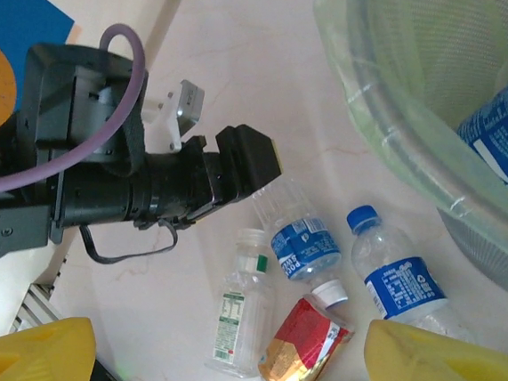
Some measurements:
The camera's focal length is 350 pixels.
If the hand sits mid-frame, which side of it, left or right, has more room to spare because of the blue cap at (364, 213)?
A) left
B) right
A
Rotate this image 180 degrees: would the blue-labelled bottle at (302, 244) then appear higher than the red-and-gold labelled bottle at (310, 336)?
A) yes
B) no
B
If the screen darkens row by row starting at the top, which of the red-and-gold labelled bottle at (310, 336) or the blue-labelled bottle at (302, 244) goes dark first?
A) the red-and-gold labelled bottle
B) the blue-labelled bottle
B
